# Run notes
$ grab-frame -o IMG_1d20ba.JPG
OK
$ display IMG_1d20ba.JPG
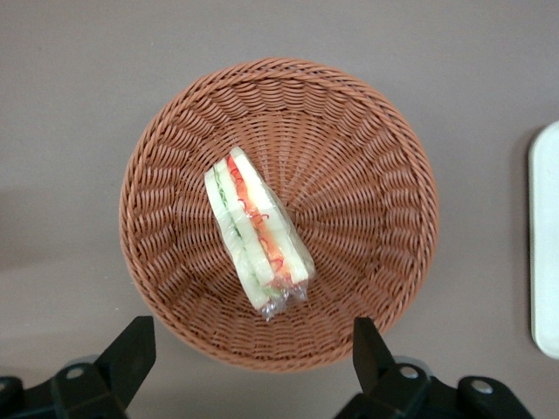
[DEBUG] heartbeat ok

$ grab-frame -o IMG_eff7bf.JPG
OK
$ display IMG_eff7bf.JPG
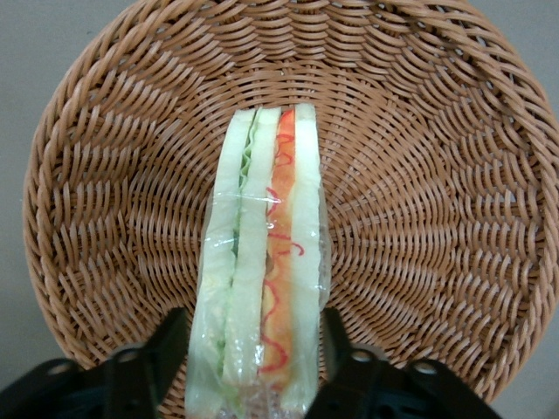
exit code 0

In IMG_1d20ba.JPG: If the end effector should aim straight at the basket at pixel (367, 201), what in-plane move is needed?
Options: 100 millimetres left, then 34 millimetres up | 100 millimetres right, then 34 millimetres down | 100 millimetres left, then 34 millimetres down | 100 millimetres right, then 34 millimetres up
100 millimetres right, then 34 millimetres up
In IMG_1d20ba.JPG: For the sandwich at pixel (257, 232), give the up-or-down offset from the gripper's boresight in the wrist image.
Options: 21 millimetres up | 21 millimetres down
21 millimetres up
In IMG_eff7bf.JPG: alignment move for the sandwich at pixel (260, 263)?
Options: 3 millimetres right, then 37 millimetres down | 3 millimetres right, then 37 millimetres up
3 millimetres right, then 37 millimetres up
